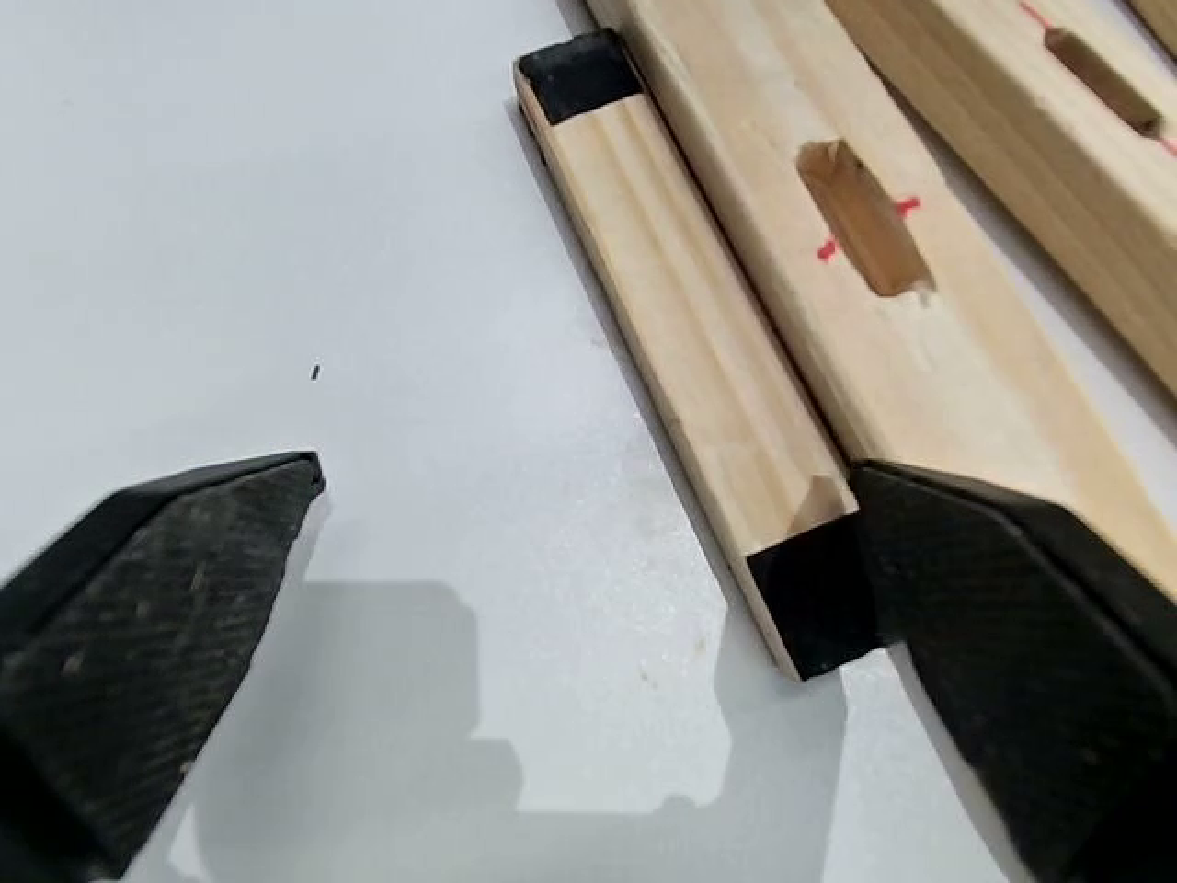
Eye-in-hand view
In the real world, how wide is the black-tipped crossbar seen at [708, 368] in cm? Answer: 2.7 centimeters
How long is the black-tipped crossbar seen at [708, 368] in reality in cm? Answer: 14.2 centimeters
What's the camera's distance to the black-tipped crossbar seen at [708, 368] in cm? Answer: 10.8 centimeters
